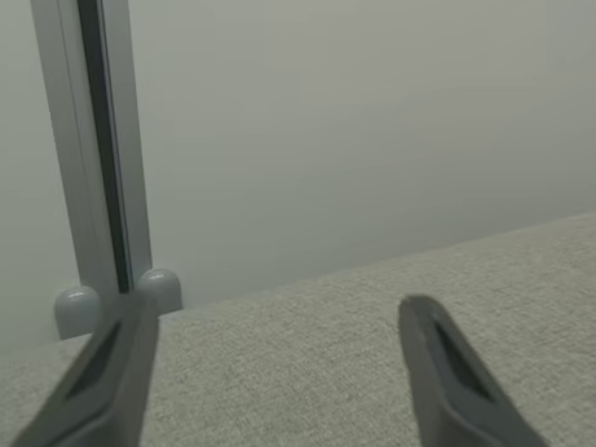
Measured from the camera, the farther of pixel (x=260, y=56) and pixel (x=132, y=335) is pixel (x=260, y=56).
In this photo, of pixel (x=313, y=253) and pixel (x=223, y=145), the more distant one is pixel (x=313, y=253).
The image puts pixel (x=268, y=349) at a depth of 252 millimetres.
